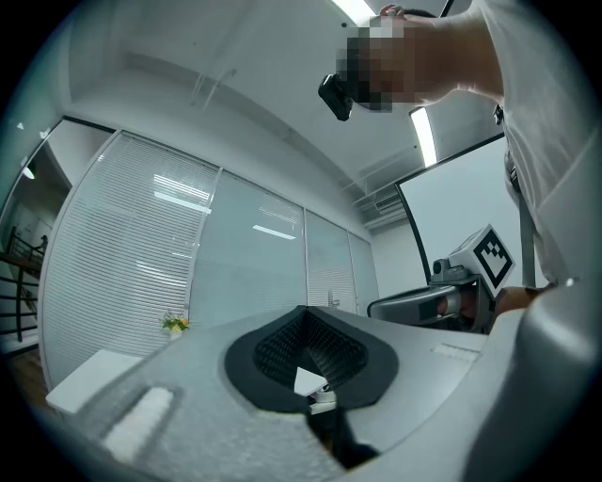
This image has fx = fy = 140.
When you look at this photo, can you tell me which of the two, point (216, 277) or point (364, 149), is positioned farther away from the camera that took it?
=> point (364, 149)
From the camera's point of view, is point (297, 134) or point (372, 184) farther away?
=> Point (372, 184), it's more distant.
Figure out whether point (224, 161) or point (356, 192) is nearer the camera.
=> That's point (224, 161).
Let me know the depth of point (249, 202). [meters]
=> Its depth is about 1.32m.
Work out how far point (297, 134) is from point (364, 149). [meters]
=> Roughly 1.12m.
